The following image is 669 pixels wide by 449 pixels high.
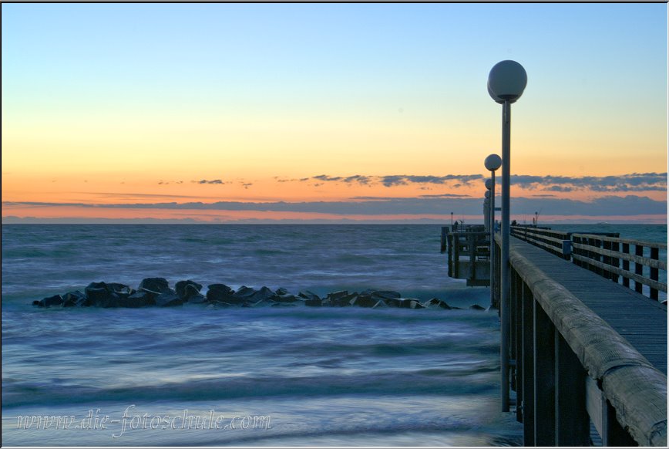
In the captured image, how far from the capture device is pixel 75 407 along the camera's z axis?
1367 cm

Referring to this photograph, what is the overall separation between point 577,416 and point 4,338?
74.2ft

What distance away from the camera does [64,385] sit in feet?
51.5

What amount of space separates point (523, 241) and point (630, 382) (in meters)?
20.3

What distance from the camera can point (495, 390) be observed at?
14.6m

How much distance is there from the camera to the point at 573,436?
581 centimetres

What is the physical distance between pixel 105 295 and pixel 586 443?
28.8 m

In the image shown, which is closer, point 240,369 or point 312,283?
point 240,369

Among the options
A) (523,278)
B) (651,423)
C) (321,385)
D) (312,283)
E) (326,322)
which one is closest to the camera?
(651,423)

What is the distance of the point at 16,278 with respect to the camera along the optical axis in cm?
4859

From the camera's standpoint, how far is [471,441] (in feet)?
35.1

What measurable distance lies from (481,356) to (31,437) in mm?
12273

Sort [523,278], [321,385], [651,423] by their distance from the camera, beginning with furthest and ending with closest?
[321,385] > [523,278] > [651,423]

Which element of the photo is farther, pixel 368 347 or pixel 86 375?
pixel 368 347

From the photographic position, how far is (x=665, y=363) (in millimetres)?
4113

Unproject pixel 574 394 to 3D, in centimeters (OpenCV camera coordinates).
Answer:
(199, 141, 573)

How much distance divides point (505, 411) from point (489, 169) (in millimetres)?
8207

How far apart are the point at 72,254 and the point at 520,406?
2787 inches

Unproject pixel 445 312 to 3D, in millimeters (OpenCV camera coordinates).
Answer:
(4563, 3618, 28263)

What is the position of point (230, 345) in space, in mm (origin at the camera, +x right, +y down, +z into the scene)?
(-3302, 3815, 21810)

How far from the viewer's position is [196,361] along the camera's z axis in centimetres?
1919

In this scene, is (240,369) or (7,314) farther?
(7,314)

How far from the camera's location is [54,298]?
3300 cm
